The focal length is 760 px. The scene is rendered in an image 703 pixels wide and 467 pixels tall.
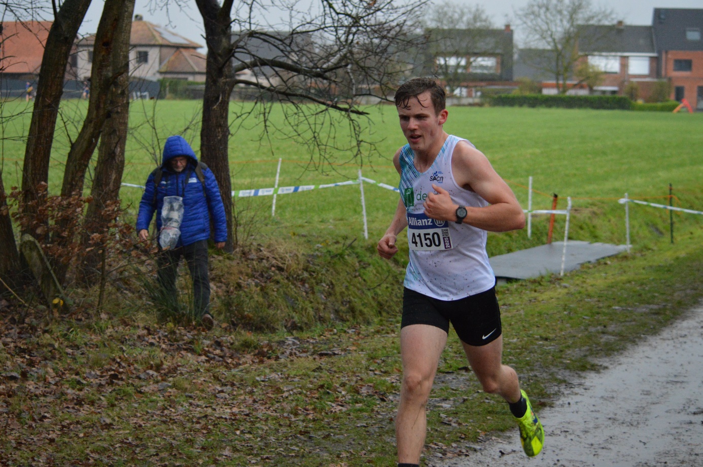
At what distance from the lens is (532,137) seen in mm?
41594

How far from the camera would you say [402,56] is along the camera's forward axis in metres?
9.85

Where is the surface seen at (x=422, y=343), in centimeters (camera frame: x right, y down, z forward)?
(38, 58, 404)

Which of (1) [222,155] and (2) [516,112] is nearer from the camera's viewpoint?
(1) [222,155]

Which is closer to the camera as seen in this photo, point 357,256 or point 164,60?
point 357,256

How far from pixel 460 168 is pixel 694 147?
37.8 meters

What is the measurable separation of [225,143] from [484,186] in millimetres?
6538

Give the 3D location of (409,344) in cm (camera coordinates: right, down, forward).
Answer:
(31, 59, 406)

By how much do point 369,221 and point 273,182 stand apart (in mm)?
5490

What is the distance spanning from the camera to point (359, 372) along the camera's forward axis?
6.79m

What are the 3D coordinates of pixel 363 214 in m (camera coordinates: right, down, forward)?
(0.22, -0.35, 14.12)

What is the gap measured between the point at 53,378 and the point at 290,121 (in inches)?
245

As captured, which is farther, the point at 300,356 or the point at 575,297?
the point at 575,297

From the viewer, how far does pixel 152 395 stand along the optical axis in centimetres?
587

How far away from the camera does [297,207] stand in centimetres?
1602

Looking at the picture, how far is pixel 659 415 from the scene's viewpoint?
224 inches

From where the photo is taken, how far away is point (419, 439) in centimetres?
383

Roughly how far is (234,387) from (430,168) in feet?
9.53

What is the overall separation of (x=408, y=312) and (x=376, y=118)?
38956mm

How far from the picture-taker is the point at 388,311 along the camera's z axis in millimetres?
10922

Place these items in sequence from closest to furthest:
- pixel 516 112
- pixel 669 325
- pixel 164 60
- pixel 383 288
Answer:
pixel 669 325 → pixel 383 288 → pixel 164 60 → pixel 516 112

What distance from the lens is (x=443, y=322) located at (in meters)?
4.23

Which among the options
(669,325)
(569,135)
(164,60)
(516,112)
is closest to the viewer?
(669,325)
